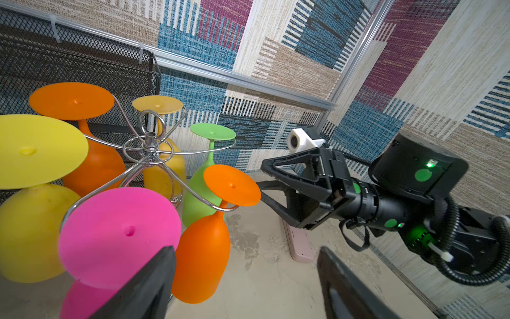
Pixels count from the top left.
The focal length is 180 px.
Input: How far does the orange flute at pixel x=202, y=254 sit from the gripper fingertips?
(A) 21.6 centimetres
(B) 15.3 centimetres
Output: B
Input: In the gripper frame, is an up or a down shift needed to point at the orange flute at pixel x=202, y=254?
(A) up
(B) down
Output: B
